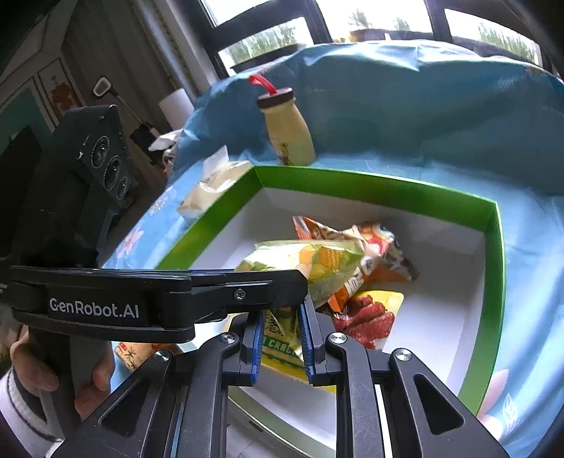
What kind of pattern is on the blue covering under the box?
It has a floral pattern with pale pink and white flowers.
Check: the spot at 431,331 nearer than 8 cm to camera? Yes or no?
No.
What's the range from the camera to the spot at 399,236?
20.0 cm.
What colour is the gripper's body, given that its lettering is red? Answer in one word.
Black, though the lettering is white.
Which would the camera see as farther away: the red sausage packet near 367,317 or the box near 370,180?
The box.
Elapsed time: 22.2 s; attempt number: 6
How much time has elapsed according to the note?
22.2 seconds
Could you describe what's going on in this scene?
A black gripper is reaching over an open box and its jaws are at a colourful packet inside. Other bright packets lie in the box, which sits on a blue flowered covering. Behind it are a cream bottle with a red tip and a row of windows with plants outside.
